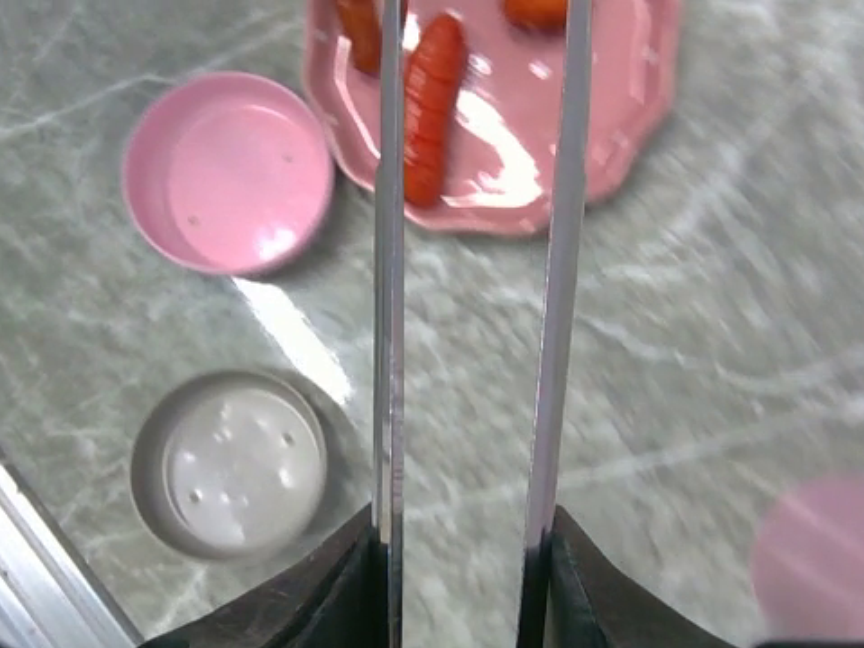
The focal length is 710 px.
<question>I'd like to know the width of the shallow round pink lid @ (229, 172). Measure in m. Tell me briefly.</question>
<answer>About 0.111 metres.</answer>
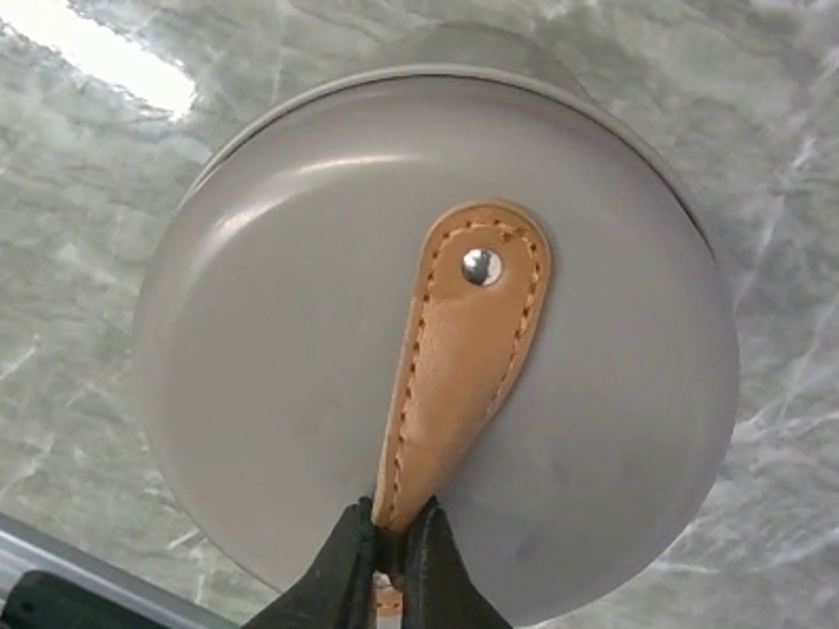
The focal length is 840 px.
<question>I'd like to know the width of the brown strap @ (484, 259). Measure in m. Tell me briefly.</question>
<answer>About 0.018 metres.</answer>
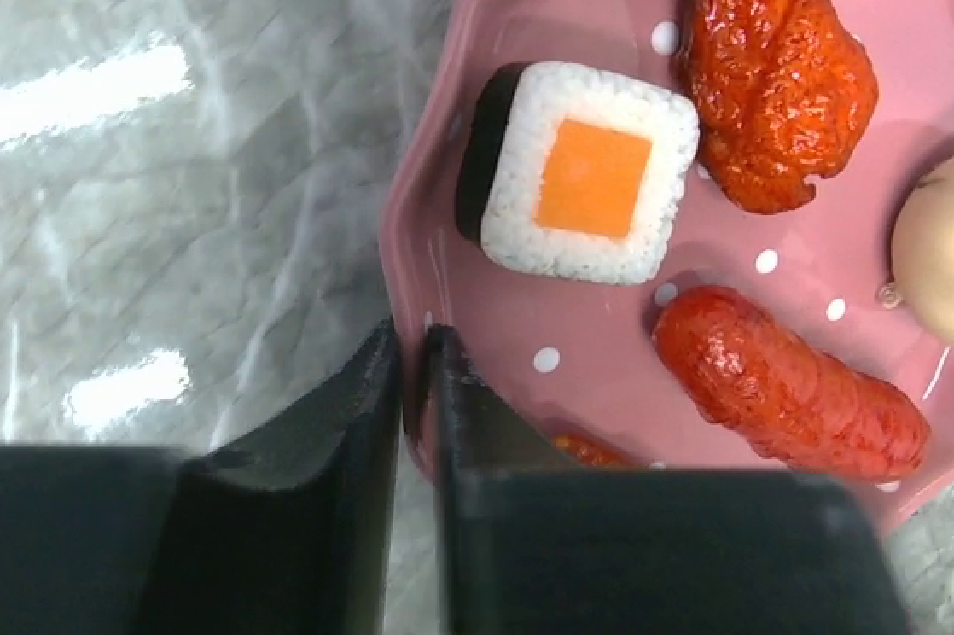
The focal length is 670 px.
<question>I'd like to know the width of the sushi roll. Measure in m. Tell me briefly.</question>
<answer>About 0.044 metres.</answer>
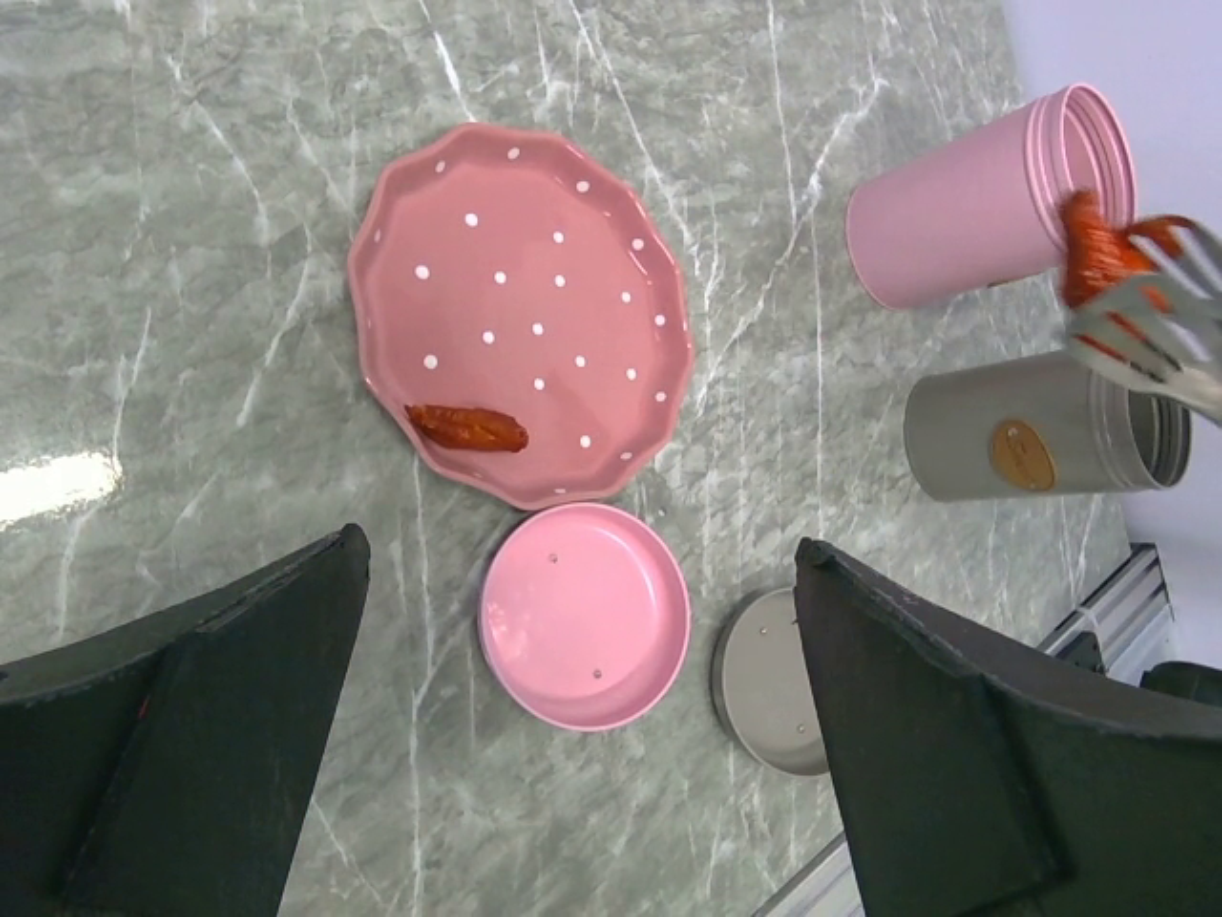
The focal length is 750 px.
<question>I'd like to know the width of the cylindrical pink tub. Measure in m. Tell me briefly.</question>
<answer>About 0.105 metres.</answer>
